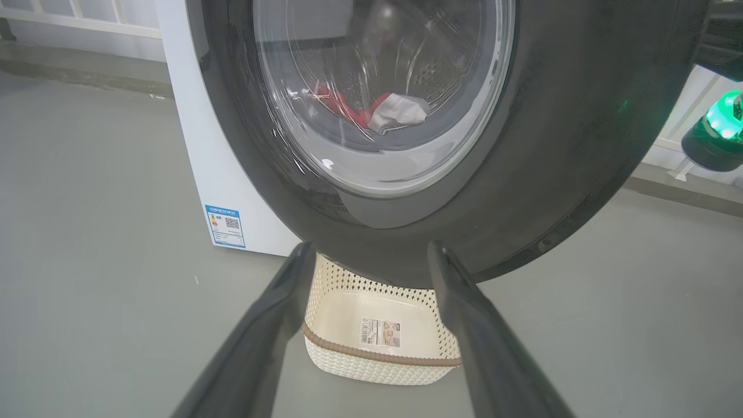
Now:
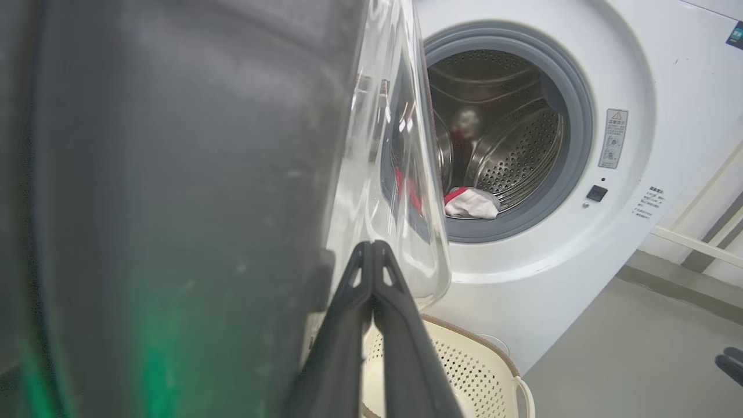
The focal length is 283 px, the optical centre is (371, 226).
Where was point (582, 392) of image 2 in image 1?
[526, 279]
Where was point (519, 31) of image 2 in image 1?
out of view
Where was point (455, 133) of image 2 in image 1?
[375, 36]
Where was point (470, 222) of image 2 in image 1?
[400, 130]
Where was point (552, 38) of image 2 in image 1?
out of view
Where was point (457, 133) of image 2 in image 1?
[377, 37]
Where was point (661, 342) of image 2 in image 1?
[591, 224]
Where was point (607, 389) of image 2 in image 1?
[547, 273]
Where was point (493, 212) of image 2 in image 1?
[422, 116]
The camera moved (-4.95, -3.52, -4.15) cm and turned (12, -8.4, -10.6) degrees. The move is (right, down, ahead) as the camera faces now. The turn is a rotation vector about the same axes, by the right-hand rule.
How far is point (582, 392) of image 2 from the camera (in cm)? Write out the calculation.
Same point in image 1: (526, 279)
Lens distortion: small
Corrected for the turn = (526, 279) rotated by (-12, 8.4, 10.6) degrees = (580, 391)
Disparity in x = 580 - 582 = -2 px, too small to triangulate
Depth ≈ 70.0 cm
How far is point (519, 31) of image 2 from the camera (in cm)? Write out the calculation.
Same point in image 1: out of view, so can't triangulate
Depth ≈ 37.4 cm
